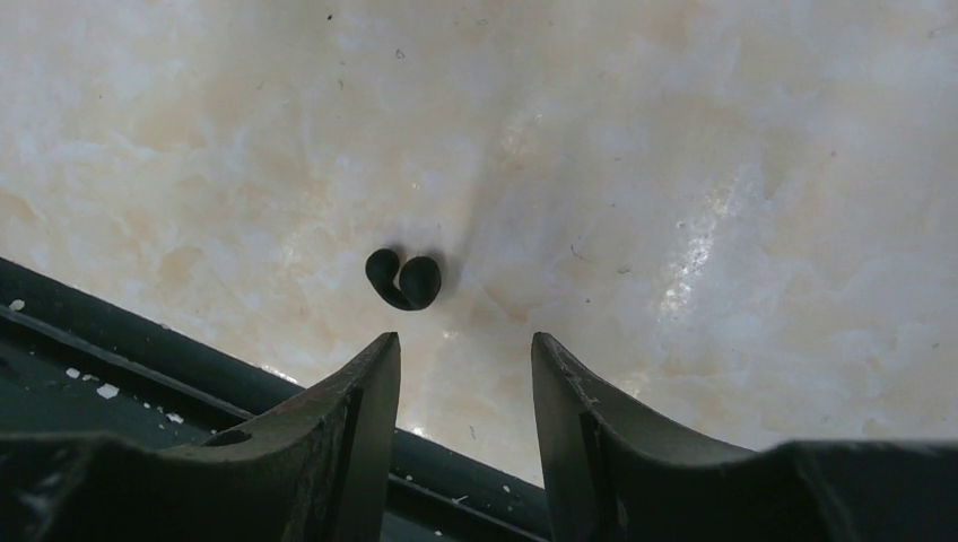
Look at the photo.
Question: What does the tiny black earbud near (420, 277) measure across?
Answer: 17 millimeters, roughly.

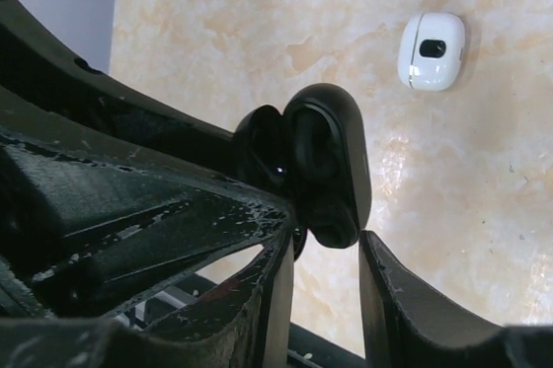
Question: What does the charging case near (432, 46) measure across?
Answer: 44 millimeters, roughly.

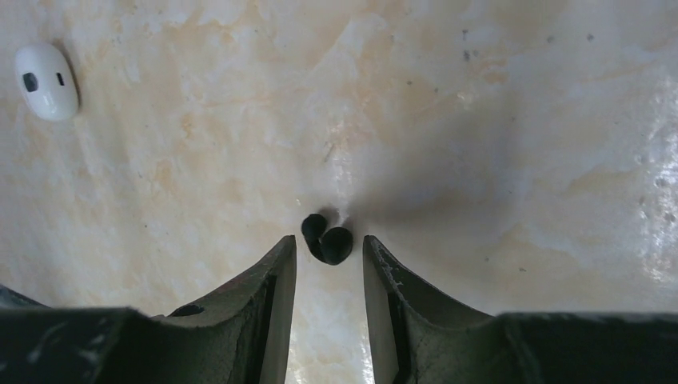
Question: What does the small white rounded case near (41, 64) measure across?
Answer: 37 millimeters, roughly.

